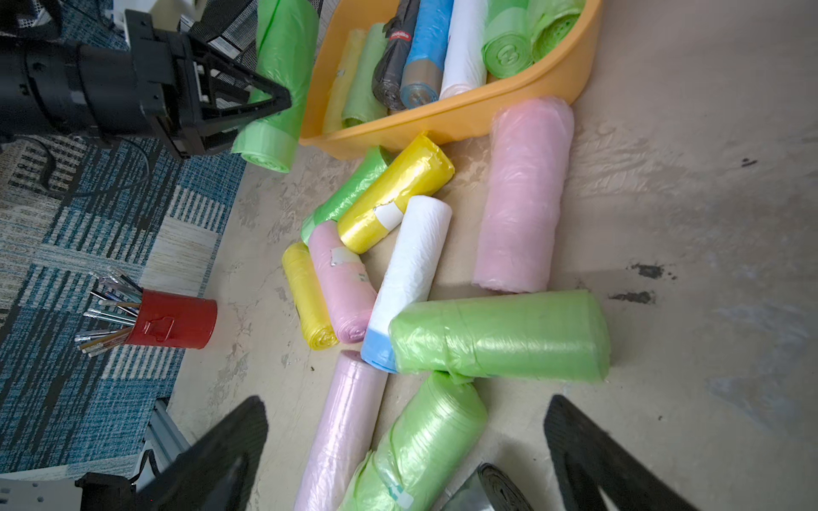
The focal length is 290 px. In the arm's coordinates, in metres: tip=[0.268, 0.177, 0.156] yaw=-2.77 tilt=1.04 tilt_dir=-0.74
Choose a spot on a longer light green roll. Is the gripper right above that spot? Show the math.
Longer light green roll: at (401, 476)
Spot straight below the gripper: (530, 406)
Error right in the image ≈ -0.077 m
Error up in the image ≈ -0.041 m
Image right, in the arm's axes = (cos(yaw), sin(yaw)) = (cos(-2.77), sin(-2.77)) = (-0.932, -0.363)
Image up, in the arm's axes = (-sin(yaw), cos(yaw)) = (0.363, -0.932)
Move = error right × image right + error up × image up = -0.077 × (-0.932, -0.363) + (-0.041) × (0.363, -0.932) = (0.057, 0.066) m
Target = tip + move = (0.268, 0.177) + (0.057, 0.066) = (0.325, 0.243) m
Length of the move = √(0.057² + 0.066²) = 0.087 m
Lined up (within 0.02 m)? 0.087 ≥ 0.02, so no
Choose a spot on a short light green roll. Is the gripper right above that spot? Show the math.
Short light green roll: at (376, 162)
Spot straight below the gripper: (530, 406)
Error right in the image ≈ -0.114 m
Error up in the image ≈ 0.225 m
Image right, in the arm's axes = (cos(yaw), sin(yaw)) = (cos(-2.77), sin(-2.77)) = (-0.932, -0.363)
Image up, in the arm's axes = (-sin(yaw), cos(yaw)) = (0.363, -0.932)
Move = error right × image right + error up × image up = -0.114 × (-0.932, -0.363) + 0.225 × (0.363, -0.932) = (0.188, -0.168) m
Target = tip + move = (0.268, 0.177) + (0.188, -0.168) = (0.456, 0.009) m
Length of the move = √(0.188² + (-0.168)²) = 0.252 m
Lined up (within 0.02 m)? 0.252 ≥ 0.02, so no
